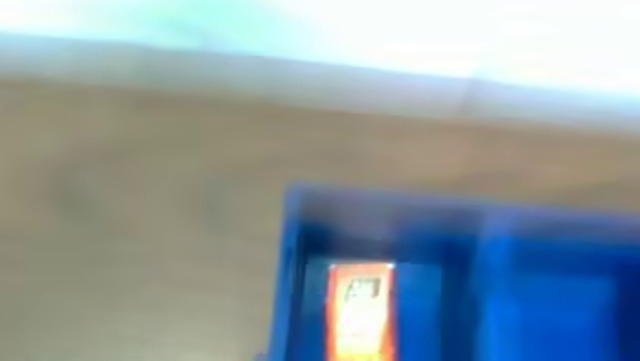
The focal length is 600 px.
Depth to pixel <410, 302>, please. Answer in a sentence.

Relative to the camera, pixel <410, 302> sits at a depth of 33.7 cm.

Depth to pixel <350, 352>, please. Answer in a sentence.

Relative to the camera, pixel <350, 352> sits at a depth of 31.1 cm.

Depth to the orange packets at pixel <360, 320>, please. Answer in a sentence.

Relative to the camera, the orange packets at pixel <360, 320> sits at a depth of 31.8 cm.

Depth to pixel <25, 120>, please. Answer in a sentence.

Relative to the camera, pixel <25, 120> sits at a depth of 39.3 cm.

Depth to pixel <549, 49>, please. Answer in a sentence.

Relative to the camera, pixel <549, 49> sits at a depth of 33.7 cm.

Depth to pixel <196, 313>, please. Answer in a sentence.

Relative to the camera, pixel <196, 313> sits at a depth of 34.1 cm.

